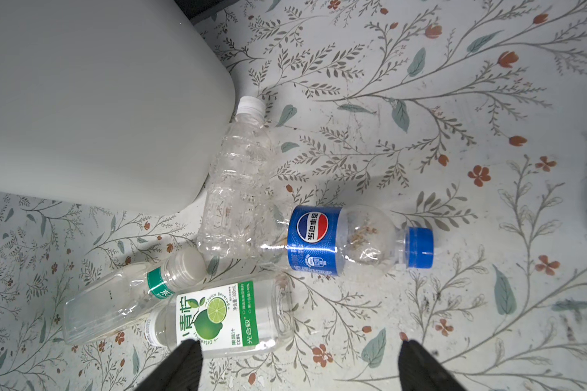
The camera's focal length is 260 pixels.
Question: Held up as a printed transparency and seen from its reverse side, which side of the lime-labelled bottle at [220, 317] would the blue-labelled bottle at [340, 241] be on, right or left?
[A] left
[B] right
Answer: A

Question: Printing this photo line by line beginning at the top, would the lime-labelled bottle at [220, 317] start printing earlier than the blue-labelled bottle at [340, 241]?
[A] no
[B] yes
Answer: A

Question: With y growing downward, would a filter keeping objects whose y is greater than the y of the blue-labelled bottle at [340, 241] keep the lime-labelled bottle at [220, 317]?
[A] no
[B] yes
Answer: B

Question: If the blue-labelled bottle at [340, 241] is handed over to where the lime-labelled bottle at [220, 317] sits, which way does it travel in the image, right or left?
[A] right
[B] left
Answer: B

